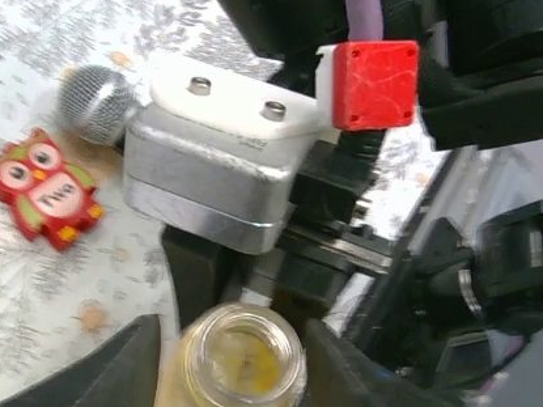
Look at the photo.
Operator: If a person looks straight into the lens, is the yellow bottle near [230, 388] on their left side relative to the red owl block near [47, 193]? Return JSON.
Robot: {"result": "yes"}
Operator: Suppose the image is rotated so its left edge becomes the top edge. Would the red owl block near [47, 193] be below or above the yellow bottle near [230, 388]? Return JSON.
Robot: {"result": "above"}
